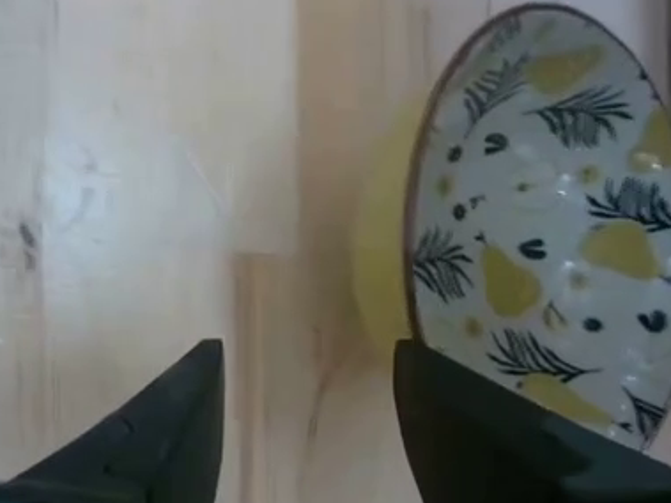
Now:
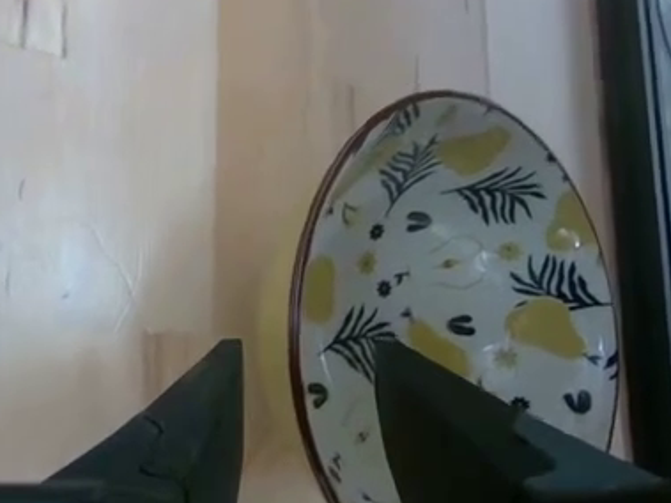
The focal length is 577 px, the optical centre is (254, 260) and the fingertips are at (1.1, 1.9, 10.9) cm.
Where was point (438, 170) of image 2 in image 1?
[523, 90]
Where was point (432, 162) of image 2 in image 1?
[519, 81]
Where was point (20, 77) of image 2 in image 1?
out of view
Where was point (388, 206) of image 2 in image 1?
[468, 127]
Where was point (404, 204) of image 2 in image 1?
[484, 126]
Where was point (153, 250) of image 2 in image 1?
[242, 175]
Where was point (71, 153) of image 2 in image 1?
[159, 71]
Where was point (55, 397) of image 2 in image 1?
[156, 313]
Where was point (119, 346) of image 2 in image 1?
[212, 267]
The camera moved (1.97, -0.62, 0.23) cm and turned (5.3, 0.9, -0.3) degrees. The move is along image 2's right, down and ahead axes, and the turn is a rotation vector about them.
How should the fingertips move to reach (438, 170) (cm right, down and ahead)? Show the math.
Same point in image 1: (523, 90)
Lens distortion: small
Without the rotation = (523, 90) rotated by (-5.3, -0.9, 0.3) degrees = (507, 149)
Disparity in x = 507 - 438 = 69 px
Pixels from centre = 507 - 254 = 253 px
Depth = (focal length × move right - pixels from centre × move ahead) / disparity = (577 × 1.97 - 253 × 0.23) / 69 = (1136.69 - 58.19) / 69 = 1078.5 / 69 = 15.6 cm
Right of the camera = (x - centre x) × depth / focal length = (438 - 254) × 15.6 / 577 = 5.0 cm
Down from the camera = (y - centre y) × depth / focal length = (170 - 260) × 15.6 / 577 = -2.4 cm
From the fingertips = (right, down, depth) - fingertips = (5.0, -2.4, 15.6) - (1.1, 1.9, 10.9) = (3.9, -4.3, 4.7) cm
Between the fingers? no
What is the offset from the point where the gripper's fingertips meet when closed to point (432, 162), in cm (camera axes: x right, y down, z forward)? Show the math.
Same point in image 1: (519, 81)
Lens distortion: small
Without the rotation = (519, 81) rotated by (-5.3, -0.9, 0.3) degrees = (503, 140)
Disparity in x = 503 - 432 = 71 px
Pixels from centre = 503 - 254 = 249 px
Depth = (focal length × move right - pixels from centre × move ahead) / disparity = (577 × 1.97 - 249 × 0.23) / 71 = (1136.69 - 57.27) / 71 = 1079.42 / 71 = 15.2 cm
Right of the camera = (x - centre x) × depth / focal length = (432 - 254) × 15.2 / 577 = 4.7 cm
Down from the camera = (y - centre y) × depth / focal length = (162 - 260) × 15.2 / 577 = -2.6 cm
From the fingertips = (right, down, depth) - fingertips = (4.7, -2.6, 15.2) - (1.1, 1.9, 10.9) = (3.6, -4.5, 4.3) cm
Between the fingers? no
